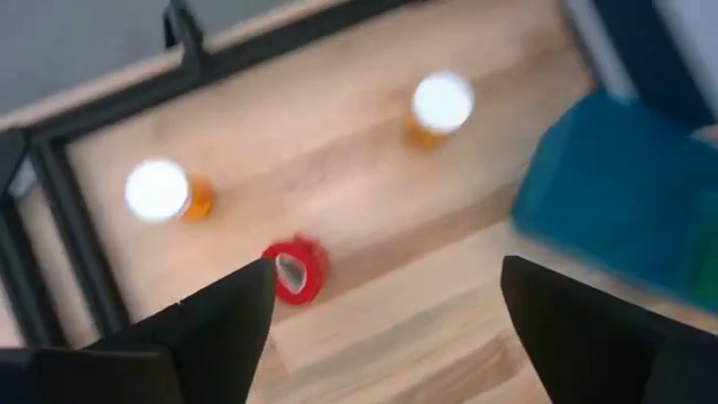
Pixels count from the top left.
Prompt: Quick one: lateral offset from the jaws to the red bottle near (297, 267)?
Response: left: 50 millimeters

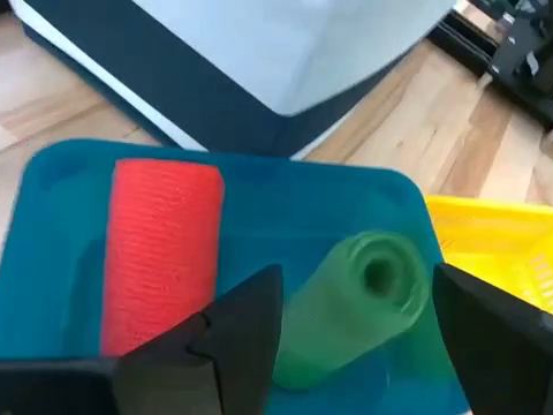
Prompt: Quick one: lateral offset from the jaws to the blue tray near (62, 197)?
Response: left: 128 millimeters

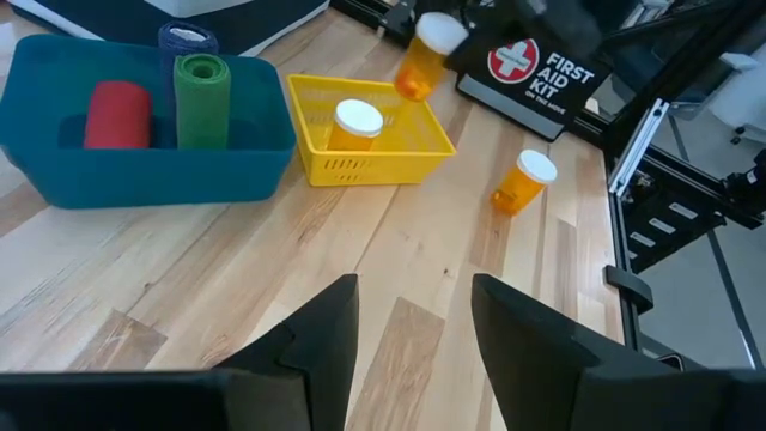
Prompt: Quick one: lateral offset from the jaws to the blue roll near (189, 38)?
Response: left: 156 millimeters

